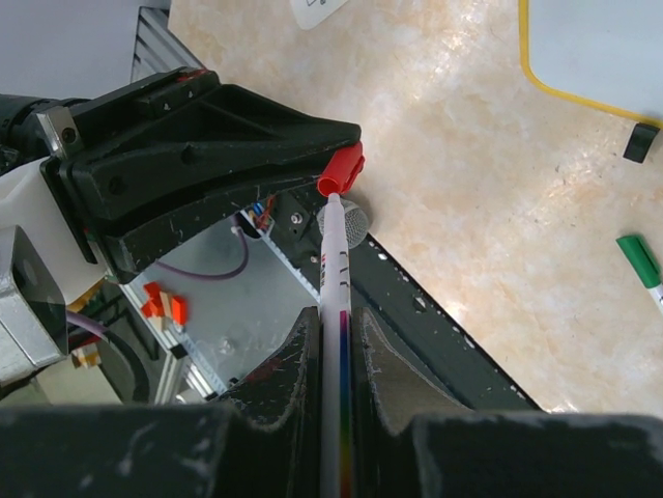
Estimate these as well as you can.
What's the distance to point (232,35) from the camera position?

538 mm.

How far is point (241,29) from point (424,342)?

413 mm.

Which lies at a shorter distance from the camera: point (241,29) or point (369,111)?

Point (369,111).

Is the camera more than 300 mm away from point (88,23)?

Yes.

